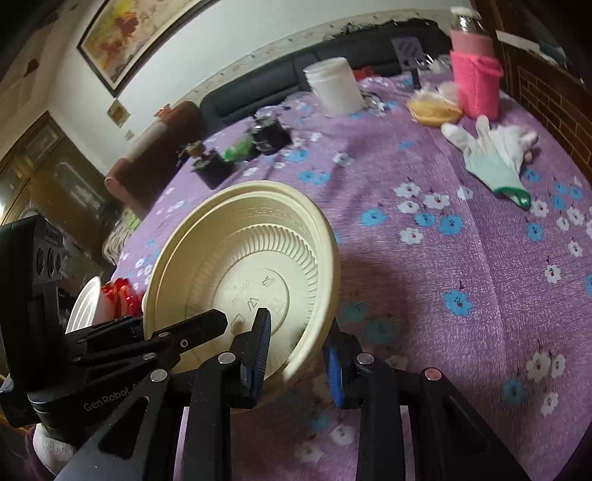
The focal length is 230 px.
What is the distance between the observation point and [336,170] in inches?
10.42

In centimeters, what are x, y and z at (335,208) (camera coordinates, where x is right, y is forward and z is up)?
(4.6, 23.7, 5.0)

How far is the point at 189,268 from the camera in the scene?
172mm

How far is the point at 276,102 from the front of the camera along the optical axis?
1189mm

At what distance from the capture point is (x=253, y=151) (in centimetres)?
39.1

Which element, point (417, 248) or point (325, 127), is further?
point (325, 127)

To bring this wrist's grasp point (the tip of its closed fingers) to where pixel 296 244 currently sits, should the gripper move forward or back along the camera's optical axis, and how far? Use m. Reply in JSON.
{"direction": "forward", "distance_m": 0.026}

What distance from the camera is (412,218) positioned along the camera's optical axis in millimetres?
189

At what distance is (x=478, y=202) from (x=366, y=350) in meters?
0.175

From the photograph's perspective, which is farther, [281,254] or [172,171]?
[172,171]

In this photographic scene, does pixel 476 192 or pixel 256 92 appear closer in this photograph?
pixel 476 192

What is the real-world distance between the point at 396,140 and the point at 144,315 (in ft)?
1.125

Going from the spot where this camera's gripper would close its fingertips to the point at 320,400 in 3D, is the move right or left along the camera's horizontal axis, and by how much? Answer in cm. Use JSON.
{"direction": "right", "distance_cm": 2.0}

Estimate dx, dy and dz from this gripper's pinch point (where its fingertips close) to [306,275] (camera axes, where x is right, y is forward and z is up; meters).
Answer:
(0.008, 0.019, 0.024)

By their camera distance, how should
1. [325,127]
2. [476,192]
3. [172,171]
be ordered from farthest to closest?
[172,171] → [325,127] → [476,192]

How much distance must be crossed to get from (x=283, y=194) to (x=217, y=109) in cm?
163.8

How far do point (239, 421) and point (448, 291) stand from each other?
19.9 centimetres

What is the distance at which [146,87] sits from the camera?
132.1 centimetres

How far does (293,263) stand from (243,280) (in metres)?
0.043

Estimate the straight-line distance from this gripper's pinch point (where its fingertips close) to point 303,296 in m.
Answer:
0.019

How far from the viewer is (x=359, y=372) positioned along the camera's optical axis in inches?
2.88

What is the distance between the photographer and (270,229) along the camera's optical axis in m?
0.165

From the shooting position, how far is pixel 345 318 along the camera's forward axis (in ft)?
0.558

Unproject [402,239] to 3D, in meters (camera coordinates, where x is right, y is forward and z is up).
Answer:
(0.097, 0.184, 0.014)

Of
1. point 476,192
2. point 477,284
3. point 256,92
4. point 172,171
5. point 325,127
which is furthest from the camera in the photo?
point 172,171

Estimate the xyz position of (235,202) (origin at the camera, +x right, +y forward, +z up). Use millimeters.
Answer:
(-42, 159, 38)

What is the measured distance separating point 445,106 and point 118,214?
11.670ft
